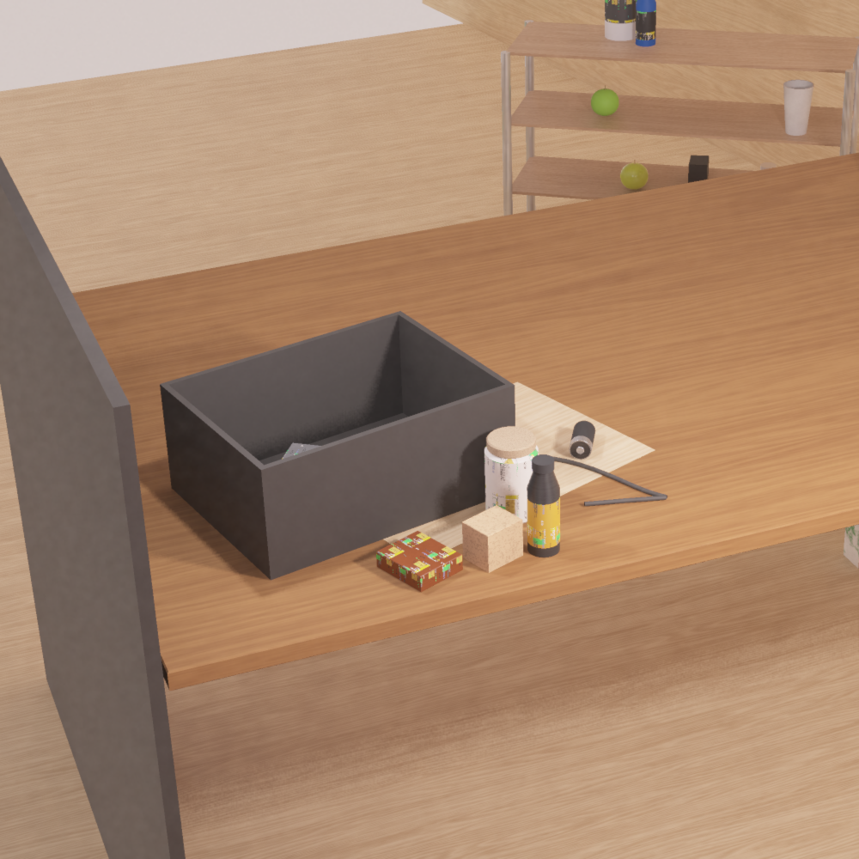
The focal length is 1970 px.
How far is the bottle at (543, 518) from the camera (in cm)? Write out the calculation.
Real size ≈ 14.5 cm
Edges: (543, 454), (543, 557)
Apparent size = 557 − 454 = 103 px
Depth = focal length × real size ÷ apparent size = 1970 × 14.5 ÷ 103 = 277.3 cm
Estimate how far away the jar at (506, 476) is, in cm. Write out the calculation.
Real size ≈ 11.2 cm
Edges: (502, 507), (515, 427)
Apparent size = √((515 − 502)² + (507 − 427)²) = 81 px
Depth = focal length × real size ÷ apparent size = 1970 × 11.2 ÷ 81 = 272.4 cm
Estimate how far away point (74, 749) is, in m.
3.552
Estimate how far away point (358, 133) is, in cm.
642.2
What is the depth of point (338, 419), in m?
2.957
